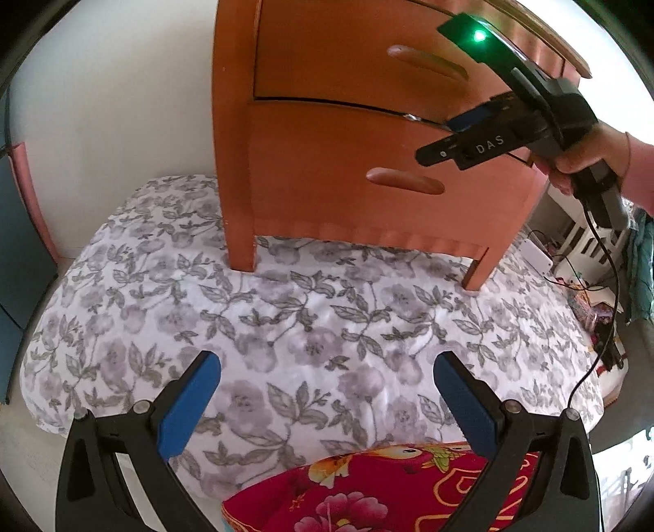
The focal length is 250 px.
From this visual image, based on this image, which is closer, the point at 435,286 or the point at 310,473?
the point at 310,473

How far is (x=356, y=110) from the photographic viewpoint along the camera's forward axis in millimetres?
212

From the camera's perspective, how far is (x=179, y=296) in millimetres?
351

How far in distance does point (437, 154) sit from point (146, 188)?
76.4cm

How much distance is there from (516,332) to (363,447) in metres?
0.367

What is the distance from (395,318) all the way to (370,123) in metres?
0.278

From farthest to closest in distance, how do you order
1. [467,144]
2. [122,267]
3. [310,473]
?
[122,267], [310,473], [467,144]

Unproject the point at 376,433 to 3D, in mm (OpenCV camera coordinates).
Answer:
(61, 184, 258)

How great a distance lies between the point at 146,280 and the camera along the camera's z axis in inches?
14.22

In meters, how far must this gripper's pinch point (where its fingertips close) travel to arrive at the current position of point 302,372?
0.194

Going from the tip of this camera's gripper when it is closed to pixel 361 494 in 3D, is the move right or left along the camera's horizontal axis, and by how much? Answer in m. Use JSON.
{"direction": "right", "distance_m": 0.022}

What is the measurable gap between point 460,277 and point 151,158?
918 millimetres

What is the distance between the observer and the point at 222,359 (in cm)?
29.8

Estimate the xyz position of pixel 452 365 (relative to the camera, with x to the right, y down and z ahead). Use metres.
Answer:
(0.055, 0.037, 0.095)

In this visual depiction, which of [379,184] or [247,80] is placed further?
[379,184]

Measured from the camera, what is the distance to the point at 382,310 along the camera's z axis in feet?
1.257

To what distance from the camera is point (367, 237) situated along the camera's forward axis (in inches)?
13.94

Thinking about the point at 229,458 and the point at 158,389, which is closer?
the point at 229,458

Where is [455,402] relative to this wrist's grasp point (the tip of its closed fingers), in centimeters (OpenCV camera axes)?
(5.4, 1.6, -4.5)

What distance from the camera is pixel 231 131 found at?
0.237 metres

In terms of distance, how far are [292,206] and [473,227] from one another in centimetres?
25.9

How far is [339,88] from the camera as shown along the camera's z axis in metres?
0.211

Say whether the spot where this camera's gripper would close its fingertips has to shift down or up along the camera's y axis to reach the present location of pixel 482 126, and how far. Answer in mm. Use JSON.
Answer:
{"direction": "up", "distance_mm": 143}

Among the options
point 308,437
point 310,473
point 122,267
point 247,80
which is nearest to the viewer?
point 310,473

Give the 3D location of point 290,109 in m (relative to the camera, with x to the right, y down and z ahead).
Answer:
(-0.036, -0.175, 0.212)

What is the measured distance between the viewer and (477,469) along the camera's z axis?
0.361 feet

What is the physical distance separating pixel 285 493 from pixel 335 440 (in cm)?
11.2
